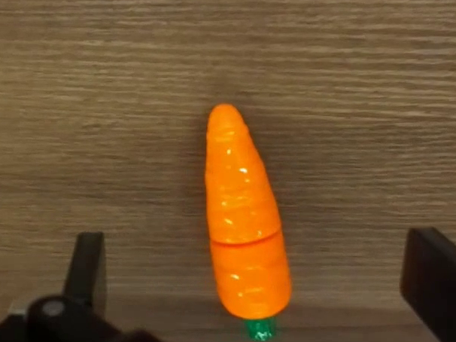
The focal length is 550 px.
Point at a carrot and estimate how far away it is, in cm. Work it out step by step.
Location: (245, 221)
Opposite edges: (224, 104), (259, 320)
Size in pixels = sqrt((259 - 224)^2 + (320 - 104)^2) = 219 px
Real size: about 9.9 cm
Distance = focal length * real size / size in pixels = 550 * 9.9 / 219 = 24.9 cm
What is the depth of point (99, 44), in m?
0.250
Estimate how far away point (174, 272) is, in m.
0.285
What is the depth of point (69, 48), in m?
0.251
